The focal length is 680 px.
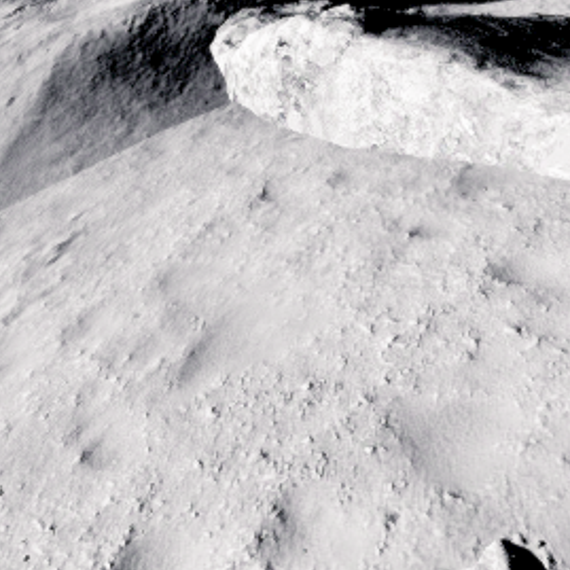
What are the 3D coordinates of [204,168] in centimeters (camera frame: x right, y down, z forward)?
(-137, -207, 1165)

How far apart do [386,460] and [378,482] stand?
19cm

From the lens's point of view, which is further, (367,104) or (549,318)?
(367,104)

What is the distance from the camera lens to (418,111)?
9914 mm

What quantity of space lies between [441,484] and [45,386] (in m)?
4.43

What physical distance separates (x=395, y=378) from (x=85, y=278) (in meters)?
5.13

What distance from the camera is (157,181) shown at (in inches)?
460

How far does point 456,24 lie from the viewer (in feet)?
38.9

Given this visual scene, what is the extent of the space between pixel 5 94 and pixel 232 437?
12010 millimetres

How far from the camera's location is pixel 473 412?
5.42m

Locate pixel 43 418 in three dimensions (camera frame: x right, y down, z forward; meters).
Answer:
(-2.32, 1.21, 7.11)

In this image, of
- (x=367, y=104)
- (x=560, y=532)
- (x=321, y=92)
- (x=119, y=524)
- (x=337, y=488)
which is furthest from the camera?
(x=321, y=92)

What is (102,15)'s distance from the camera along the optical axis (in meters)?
17.5

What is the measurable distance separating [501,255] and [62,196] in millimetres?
8328

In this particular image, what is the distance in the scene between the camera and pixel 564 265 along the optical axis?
659cm

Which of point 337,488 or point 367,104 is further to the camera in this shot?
point 367,104

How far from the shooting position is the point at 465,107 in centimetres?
935

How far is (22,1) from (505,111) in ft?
69.6

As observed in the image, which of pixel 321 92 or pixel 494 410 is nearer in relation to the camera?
pixel 494 410

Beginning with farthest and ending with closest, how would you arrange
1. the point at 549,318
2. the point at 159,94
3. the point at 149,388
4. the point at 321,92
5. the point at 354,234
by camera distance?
the point at 159,94
the point at 321,92
the point at 354,234
the point at 149,388
the point at 549,318

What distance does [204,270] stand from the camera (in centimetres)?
871

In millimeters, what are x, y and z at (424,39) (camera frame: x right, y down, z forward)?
(2337, -4106, 10629)

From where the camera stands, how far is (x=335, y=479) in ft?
17.4
